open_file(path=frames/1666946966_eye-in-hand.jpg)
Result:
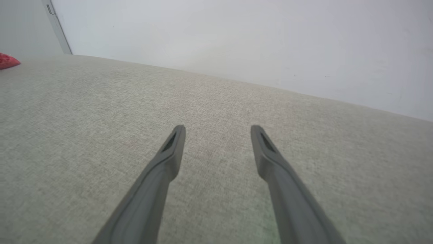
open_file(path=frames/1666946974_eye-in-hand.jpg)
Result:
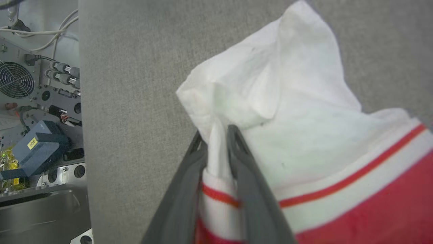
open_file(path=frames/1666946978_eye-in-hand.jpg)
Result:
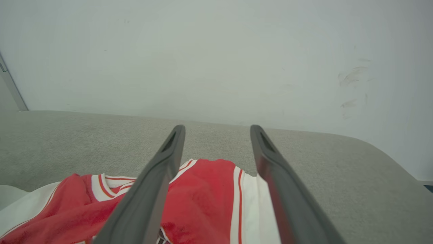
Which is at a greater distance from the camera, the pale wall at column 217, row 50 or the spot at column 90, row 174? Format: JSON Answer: {"result": "pale wall at column 217, row 50"}
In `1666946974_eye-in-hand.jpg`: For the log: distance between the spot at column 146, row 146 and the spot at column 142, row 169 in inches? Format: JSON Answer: {"result_in": 0.7}
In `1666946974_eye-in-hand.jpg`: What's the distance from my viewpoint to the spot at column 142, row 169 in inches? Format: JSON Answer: {"result_in": 5.0}
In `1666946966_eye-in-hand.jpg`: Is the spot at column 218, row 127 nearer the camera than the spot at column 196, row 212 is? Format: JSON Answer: {"result": false}
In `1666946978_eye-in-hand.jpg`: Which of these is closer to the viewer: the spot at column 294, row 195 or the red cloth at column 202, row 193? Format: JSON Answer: {"result": "spot at column 294, row 195"}
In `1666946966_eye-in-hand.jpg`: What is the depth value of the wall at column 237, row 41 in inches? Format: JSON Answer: {"result_in": 17.3}
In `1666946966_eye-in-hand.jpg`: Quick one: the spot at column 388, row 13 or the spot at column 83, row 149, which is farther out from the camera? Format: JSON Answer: {"result": "spot at column 388, row 13"}
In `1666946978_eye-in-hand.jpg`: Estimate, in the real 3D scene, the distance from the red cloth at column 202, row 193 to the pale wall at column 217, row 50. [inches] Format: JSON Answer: {"result_in": 18.2}
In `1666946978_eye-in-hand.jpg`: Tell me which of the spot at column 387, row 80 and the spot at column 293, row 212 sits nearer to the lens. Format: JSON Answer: {"result": "spot at column 293, row 212"}
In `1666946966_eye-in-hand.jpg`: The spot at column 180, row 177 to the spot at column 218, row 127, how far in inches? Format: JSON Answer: {"result_in": 2.4}
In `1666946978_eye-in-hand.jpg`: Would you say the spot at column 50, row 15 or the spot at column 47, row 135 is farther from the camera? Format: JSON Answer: {"result": "spot at column 50, row 15"}
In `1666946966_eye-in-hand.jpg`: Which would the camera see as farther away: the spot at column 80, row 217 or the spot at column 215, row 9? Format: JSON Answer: {"result": "spot at column 215, row 9"}
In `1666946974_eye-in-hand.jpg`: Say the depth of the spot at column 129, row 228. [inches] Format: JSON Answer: {"result_in": 4.9}
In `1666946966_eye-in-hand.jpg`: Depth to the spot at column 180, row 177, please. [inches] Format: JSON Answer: {"result_in": 4.4}
